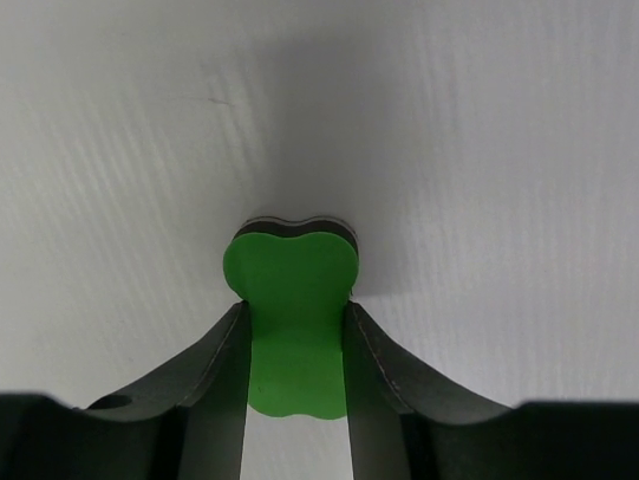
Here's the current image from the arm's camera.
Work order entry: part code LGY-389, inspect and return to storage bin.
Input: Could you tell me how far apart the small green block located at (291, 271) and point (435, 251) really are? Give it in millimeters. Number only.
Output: 47
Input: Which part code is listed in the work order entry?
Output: The part code listed is LGY-389.
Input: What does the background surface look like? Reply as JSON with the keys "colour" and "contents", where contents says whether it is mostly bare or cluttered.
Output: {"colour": "light grey", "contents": "mostly bare"}
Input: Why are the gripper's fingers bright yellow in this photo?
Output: They aren't yellow; they're black.
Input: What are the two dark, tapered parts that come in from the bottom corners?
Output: Gripper fingers
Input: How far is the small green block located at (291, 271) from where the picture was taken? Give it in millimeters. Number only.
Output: 143
